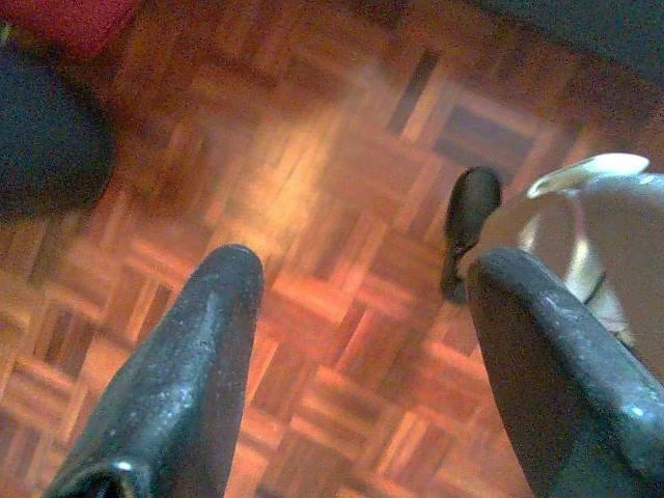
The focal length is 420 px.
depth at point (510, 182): 597 mm
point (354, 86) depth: 610 mm
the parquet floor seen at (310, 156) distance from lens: 629 mm
